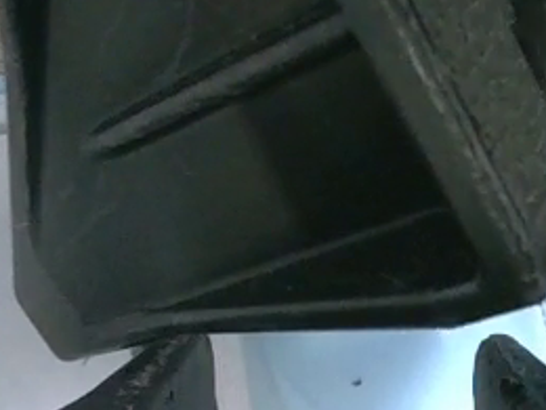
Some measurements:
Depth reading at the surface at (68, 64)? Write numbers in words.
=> ten centimetres
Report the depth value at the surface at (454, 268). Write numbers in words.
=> seven centimetres
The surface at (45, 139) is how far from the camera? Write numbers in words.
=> eleven centimetres
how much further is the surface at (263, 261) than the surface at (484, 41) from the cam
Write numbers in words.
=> three centimetres
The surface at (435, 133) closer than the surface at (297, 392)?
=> yes
